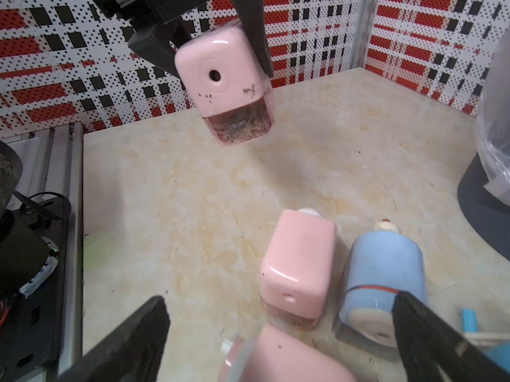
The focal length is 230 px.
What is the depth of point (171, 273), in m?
0.254
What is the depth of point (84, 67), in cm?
41.9
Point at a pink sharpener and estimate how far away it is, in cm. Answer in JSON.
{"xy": [297, 262], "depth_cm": 17.7}
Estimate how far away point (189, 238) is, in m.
0.285
